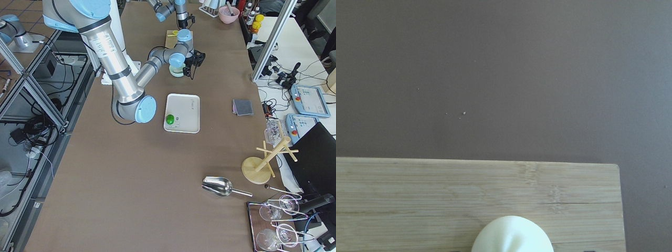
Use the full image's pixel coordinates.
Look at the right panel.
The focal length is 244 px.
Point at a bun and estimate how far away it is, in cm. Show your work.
Pixel: (512, 238)
Endpoints: (479, 233), (546, 233)
Size in pixels = 546 − 479 = 67 px
True size ≈ 4.9 cm
Depth = focal length × true size ÷ size in pixels = 244 × 4.9 ÷ 67 = 17.8 cm
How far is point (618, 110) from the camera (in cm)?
25.8
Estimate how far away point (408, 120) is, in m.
0.210
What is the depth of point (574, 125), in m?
0.242
